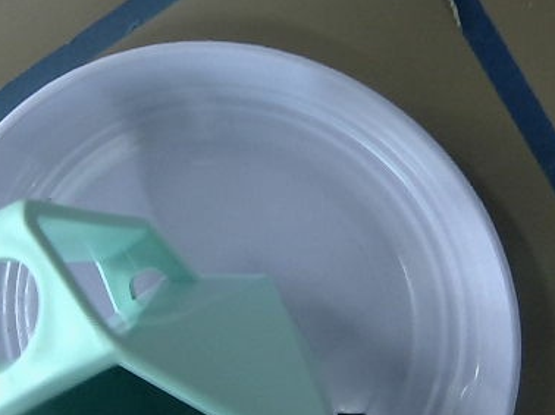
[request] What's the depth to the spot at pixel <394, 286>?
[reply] 234mm
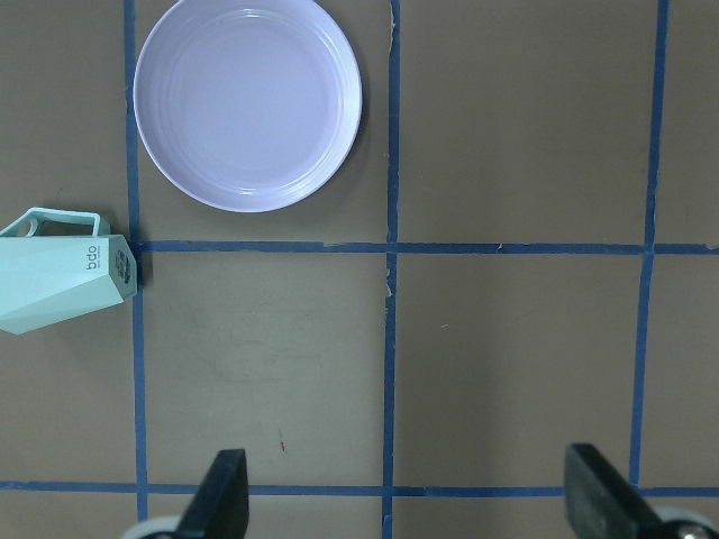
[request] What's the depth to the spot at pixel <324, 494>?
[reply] 516mm
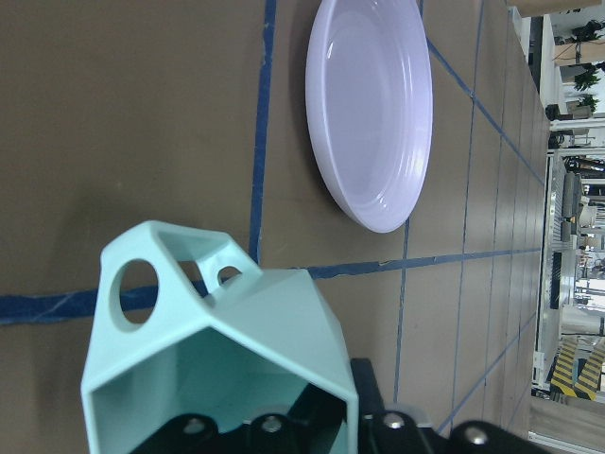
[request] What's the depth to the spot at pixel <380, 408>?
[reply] 122mm
